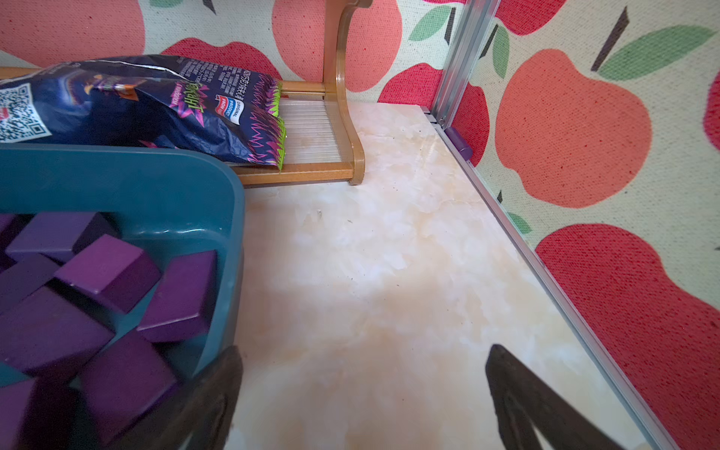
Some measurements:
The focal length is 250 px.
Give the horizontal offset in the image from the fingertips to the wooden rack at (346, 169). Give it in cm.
1.7 left
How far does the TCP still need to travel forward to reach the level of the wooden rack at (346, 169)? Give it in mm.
175
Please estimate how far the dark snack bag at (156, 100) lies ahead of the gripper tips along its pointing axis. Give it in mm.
124
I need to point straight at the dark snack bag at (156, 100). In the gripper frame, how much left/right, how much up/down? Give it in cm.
14.3 left, 7.7 up
